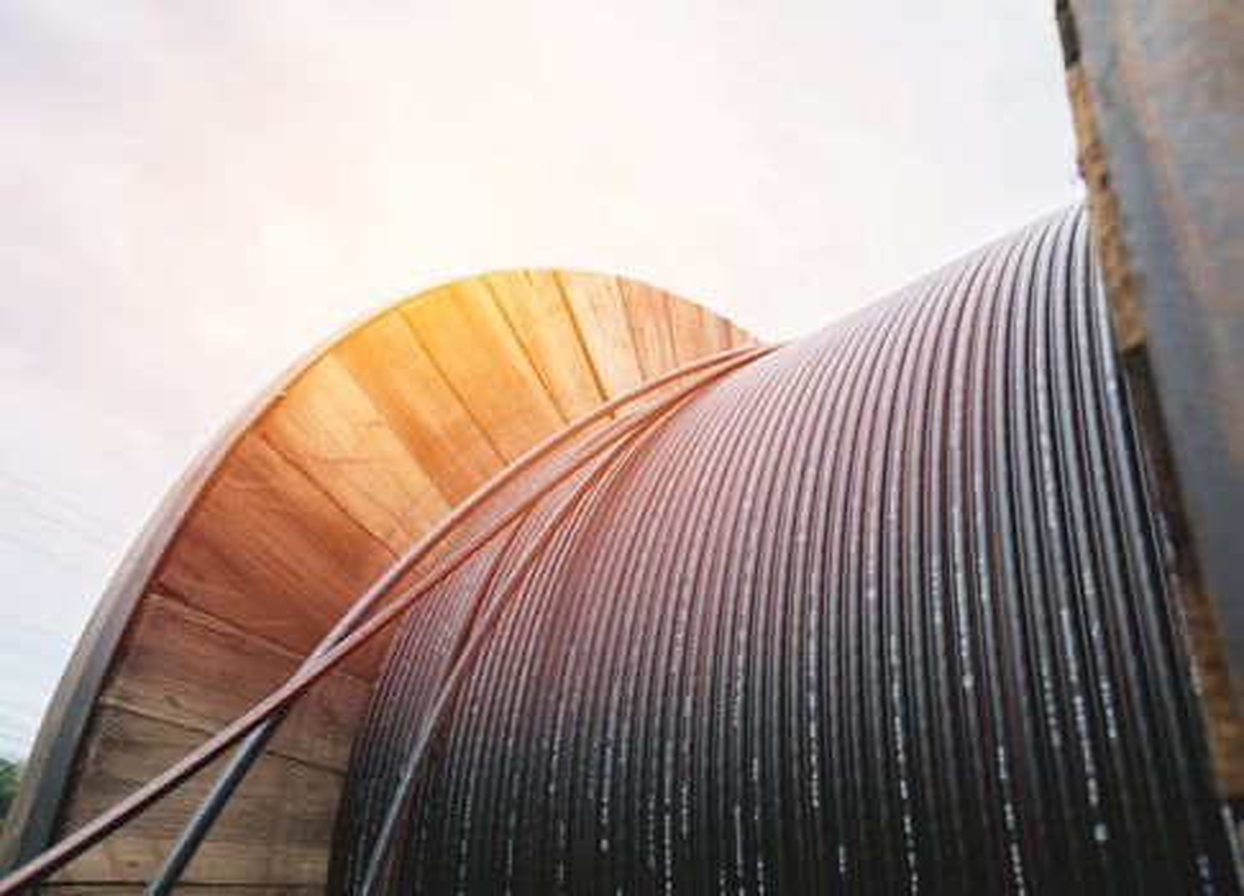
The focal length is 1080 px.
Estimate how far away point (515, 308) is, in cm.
197.4
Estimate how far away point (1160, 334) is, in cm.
65.4
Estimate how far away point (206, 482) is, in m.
1.595
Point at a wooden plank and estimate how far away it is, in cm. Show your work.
Pixel: (241, 830)
Opposite edges: (70, 787), (331, 835)
Apparent size = sqrt((331 - 70)**2 + (835 - 787)**2) = 265 px
Actual size ~ 38.0 cm
Distance from the camera = focal length * actual size / apparent size = 1080 * 38.0 / 265 = 154.9 cm
